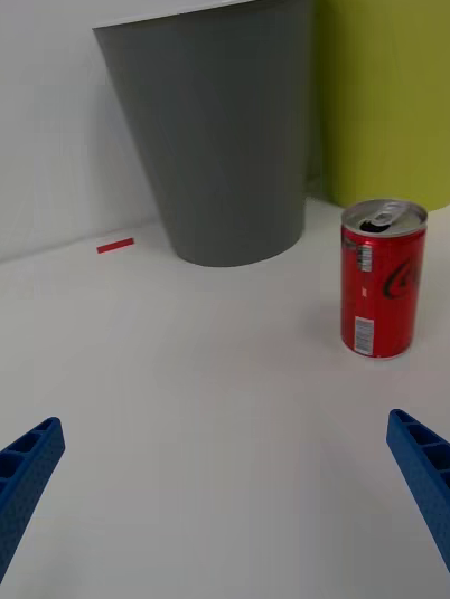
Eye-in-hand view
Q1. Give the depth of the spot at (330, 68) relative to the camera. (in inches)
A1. 17.3

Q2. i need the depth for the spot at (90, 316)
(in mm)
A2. 422

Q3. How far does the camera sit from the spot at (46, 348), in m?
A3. 0.391

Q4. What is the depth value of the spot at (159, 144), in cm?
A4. 39.2

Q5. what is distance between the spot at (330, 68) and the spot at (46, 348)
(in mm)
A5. 385

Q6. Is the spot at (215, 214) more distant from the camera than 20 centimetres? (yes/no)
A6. Yes

